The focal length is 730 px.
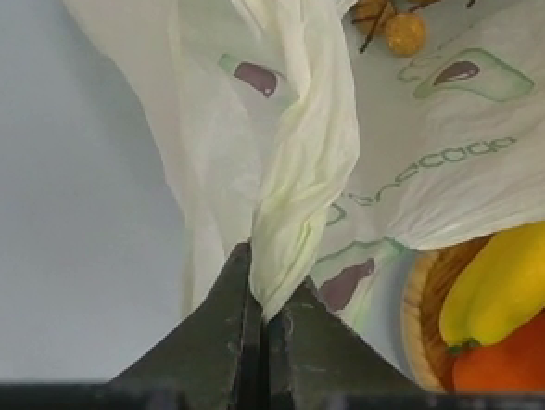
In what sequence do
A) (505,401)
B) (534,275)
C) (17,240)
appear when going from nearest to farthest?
(505,401)
(534,275)
(17,240)

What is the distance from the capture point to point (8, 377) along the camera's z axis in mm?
355

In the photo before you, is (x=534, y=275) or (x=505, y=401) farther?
(x=534, y=275)

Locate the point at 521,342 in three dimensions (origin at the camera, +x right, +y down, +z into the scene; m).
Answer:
(0.106, 0.058, 0.315)

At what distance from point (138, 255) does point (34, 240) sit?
52 mm

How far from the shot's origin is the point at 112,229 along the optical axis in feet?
1.224

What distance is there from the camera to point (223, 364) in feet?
0.292

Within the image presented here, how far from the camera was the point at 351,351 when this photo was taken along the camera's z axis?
95 millimetres

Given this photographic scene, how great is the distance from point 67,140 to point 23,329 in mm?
98

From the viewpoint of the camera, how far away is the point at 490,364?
32.0 cm

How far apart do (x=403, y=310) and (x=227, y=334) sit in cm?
28.0

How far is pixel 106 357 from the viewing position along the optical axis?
361 millimetres

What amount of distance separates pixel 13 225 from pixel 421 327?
8.21 inches

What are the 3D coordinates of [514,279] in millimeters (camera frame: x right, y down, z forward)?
(101, 30, 310)

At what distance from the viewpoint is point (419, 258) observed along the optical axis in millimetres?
368

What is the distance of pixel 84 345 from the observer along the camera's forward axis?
0.361 metres

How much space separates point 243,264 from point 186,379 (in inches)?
1.98

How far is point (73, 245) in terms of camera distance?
37.0 centimetres

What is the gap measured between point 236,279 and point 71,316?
25.9cm

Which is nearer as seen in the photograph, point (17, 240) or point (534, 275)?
point (534, 275)

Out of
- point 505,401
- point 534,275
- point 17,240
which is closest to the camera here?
point 505,401

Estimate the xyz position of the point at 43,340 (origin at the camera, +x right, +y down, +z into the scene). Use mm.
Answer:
(-113, 65, 360)
